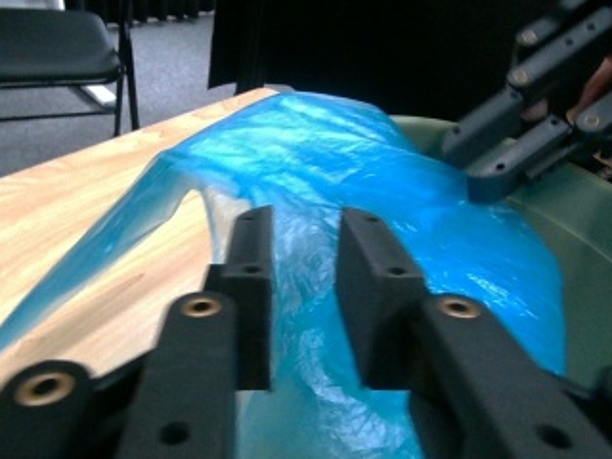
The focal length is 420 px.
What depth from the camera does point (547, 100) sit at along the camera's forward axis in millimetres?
201

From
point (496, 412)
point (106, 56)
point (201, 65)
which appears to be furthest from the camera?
point (201, 65)

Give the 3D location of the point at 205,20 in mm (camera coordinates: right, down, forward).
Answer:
(-625, -1301, 2522)

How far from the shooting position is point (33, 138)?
53.64 inches

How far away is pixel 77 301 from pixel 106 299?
0.86 inches

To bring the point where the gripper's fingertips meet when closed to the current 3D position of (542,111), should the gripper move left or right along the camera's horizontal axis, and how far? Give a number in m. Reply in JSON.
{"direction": "right", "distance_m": 0.110}

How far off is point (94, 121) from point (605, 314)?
5.452ft

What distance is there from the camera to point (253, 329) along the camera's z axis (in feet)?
0.254

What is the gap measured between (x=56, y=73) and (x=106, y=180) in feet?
2.198

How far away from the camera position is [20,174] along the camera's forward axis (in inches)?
15.80

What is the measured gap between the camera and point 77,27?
3.462 ft

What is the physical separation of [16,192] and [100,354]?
0.209m

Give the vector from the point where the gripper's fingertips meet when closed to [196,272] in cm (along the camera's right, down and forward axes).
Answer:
(-9.9, 3.2, 25.6)

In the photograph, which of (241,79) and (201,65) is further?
(201,65)

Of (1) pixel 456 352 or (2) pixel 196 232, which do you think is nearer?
(1) pixel 456 352

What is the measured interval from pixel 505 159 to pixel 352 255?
0.361 ft

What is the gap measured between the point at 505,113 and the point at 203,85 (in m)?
1.923

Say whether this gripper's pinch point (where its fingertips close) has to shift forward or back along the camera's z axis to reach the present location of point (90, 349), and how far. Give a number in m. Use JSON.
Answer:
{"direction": "forward", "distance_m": 0.181}

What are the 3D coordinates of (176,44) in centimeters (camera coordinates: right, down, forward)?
(-69.8, -99.7, 217.9)

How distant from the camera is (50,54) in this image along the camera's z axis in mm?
929

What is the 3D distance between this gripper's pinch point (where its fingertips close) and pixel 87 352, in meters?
0.255

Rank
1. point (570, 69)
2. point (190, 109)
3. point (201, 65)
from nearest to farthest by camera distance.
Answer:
point (570, 69)
point (190, 109)
point (201, 65)

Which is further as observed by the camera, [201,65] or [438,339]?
[201,65]

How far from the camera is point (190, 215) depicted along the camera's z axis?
0.422 m

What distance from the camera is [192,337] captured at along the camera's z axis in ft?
0.206

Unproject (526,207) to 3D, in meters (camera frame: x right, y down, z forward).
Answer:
(0.131, -0.013, 0.260)

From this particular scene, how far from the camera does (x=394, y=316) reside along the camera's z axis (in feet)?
0.262
